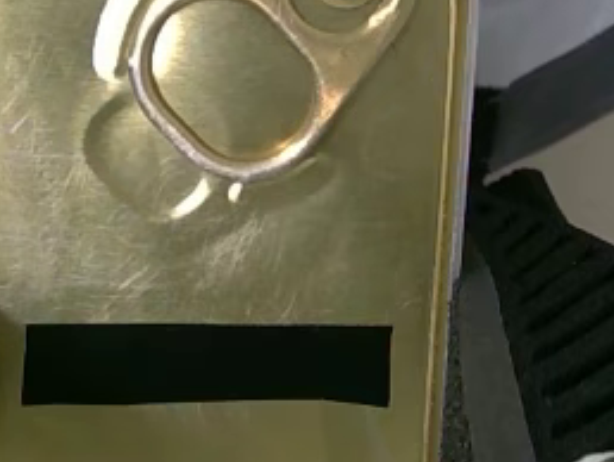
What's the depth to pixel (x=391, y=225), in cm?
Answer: approx. 10.1 cm
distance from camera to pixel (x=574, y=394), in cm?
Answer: approx. 8.4 cm
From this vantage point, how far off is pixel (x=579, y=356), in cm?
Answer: approx. 8.8 cm
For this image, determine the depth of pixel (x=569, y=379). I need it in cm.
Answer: approx. 8.6 cm
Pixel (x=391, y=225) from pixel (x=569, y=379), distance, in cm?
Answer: approx. 2.5 cm
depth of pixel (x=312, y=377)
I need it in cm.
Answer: approx. 10.3 cm
